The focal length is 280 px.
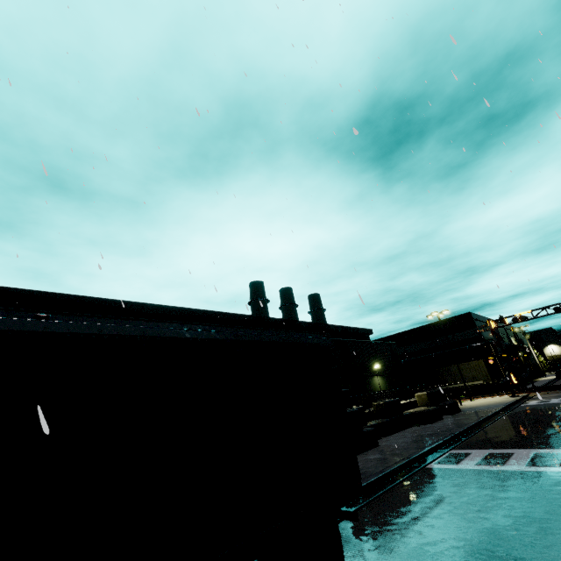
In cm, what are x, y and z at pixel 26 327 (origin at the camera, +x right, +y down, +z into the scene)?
(-261, 48, 288)

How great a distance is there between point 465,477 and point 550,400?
22.2m

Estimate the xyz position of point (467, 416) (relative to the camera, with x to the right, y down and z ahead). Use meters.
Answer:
(12.72, 9.26, 19.06)

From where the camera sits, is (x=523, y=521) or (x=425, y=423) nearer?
(x=523, y=521)

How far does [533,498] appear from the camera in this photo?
645 cm

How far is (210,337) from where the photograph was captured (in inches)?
167

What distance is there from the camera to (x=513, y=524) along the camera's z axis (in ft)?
18.0

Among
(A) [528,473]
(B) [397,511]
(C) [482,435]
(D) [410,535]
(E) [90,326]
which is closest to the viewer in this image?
(E) [90,326]

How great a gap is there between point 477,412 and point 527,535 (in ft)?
62.3

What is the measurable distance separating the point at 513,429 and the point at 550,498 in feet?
33.1

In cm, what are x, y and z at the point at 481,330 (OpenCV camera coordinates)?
(3044, 749, 4244)

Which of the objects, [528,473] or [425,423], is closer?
[528,473]

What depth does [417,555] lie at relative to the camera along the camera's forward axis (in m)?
5.01

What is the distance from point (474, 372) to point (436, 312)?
1046 cm

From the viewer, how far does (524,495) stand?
21.8 feet

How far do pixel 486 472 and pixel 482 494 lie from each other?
1993 mm

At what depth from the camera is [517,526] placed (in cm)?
541

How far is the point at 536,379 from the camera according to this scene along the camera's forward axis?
51.5 meters

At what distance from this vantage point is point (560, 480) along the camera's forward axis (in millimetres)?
7164

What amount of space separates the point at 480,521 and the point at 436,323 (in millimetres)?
43053

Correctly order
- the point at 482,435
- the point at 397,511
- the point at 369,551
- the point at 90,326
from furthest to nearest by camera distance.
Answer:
the point at 482,435 > the point at 397,511 > the point at 369,551 > the point at 90,326

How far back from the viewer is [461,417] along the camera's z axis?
753 inches
